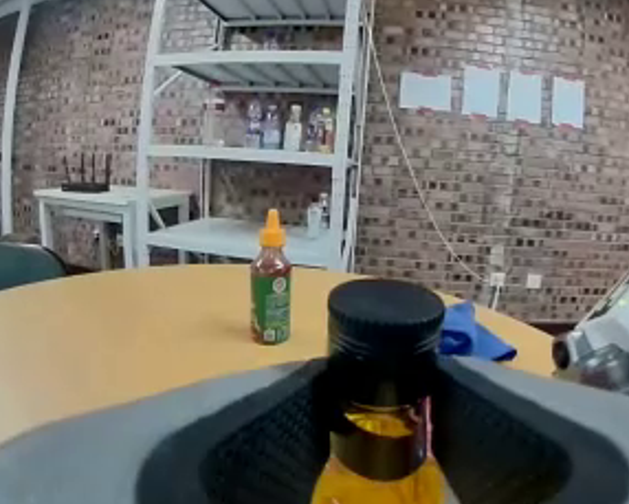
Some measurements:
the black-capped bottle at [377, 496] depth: 0.10 m
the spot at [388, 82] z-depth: 1.72 m
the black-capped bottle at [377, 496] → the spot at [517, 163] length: 2.02 m
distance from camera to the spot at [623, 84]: 1.34 m
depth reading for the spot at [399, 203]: 1.88 m
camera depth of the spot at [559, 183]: 1.61 m
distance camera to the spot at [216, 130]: 1.56 m
